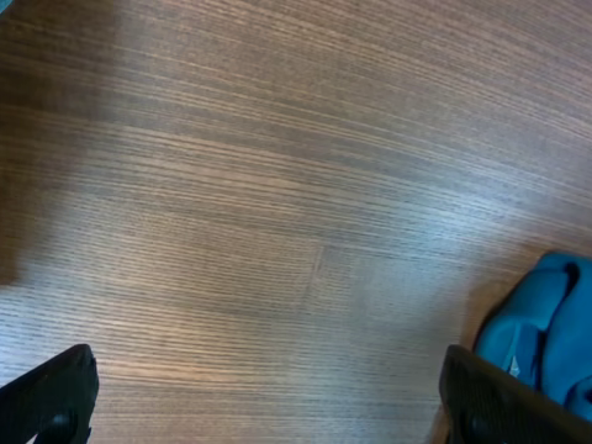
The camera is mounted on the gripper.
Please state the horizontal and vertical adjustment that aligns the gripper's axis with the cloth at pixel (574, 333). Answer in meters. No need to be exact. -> Right by 0.21m; down by 0.12m.
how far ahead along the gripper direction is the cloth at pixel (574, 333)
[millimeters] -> 143mm.
